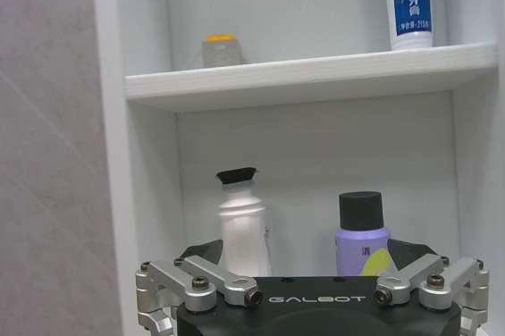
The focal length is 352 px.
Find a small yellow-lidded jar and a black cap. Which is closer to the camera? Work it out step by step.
Small yellow-lidded jar: at (221, 51), depth ~ 30.9 cm
Black cap: at (361, 212), depth ~ 26.6 cm
Comparison: 26.6 < 30.9
Closer: black cap
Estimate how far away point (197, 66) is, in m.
0.33
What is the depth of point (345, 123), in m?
0.34
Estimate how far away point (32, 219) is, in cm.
36.4
